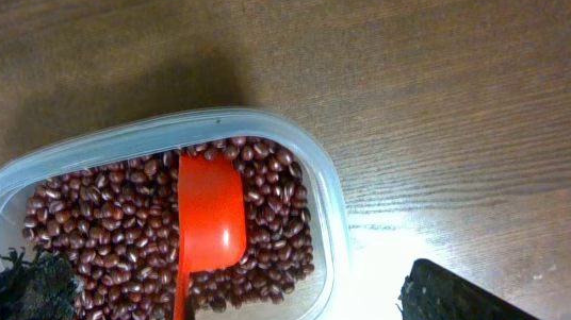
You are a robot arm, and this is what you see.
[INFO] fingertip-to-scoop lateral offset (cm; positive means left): 1.4
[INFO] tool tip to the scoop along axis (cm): 4.7
